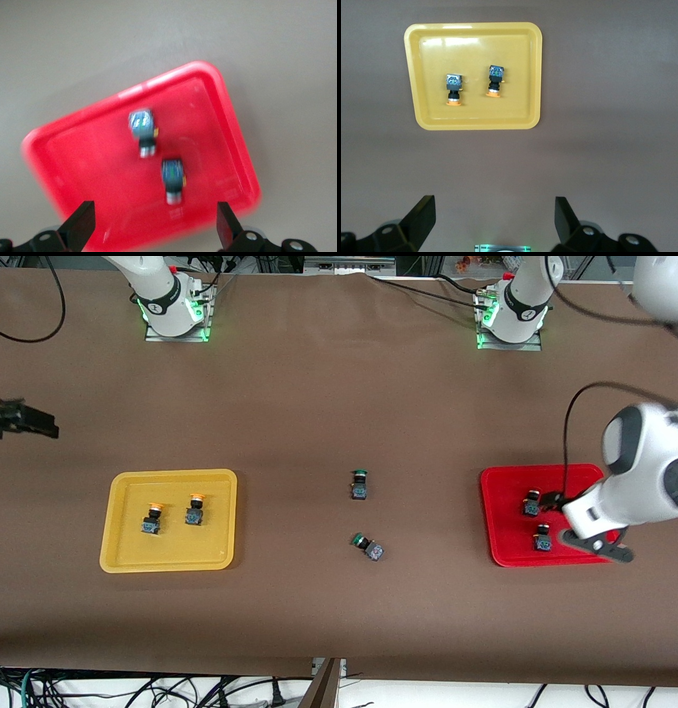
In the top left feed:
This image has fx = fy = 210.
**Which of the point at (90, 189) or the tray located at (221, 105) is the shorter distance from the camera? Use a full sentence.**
Between the point at (90, 189) and the tray located at (221, 105), the one closer to the camera is the tray located at (221, 105).

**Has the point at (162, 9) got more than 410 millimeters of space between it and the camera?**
No.

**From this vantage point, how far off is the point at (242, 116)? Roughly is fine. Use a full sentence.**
Looking through the camera, the point at (242, 116) is about 344 millimeters away.

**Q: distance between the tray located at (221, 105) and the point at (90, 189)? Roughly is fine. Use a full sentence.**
The straight-line distance between the tray located at (221, 105) and the point at (90, 189) is 276 millimeters.

